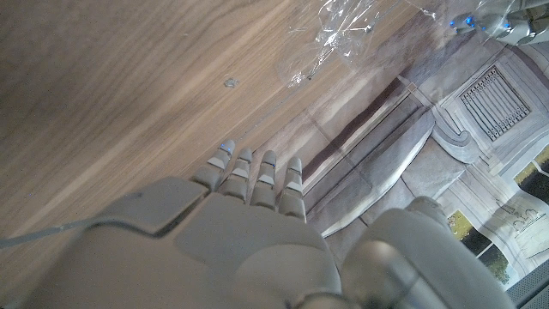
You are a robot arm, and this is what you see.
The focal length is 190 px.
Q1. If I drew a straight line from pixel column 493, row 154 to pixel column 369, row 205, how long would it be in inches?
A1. 17.5 inches

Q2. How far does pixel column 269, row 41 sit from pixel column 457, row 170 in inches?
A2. 30.4 inches

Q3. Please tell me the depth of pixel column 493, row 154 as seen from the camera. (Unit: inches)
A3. 25.1 inches

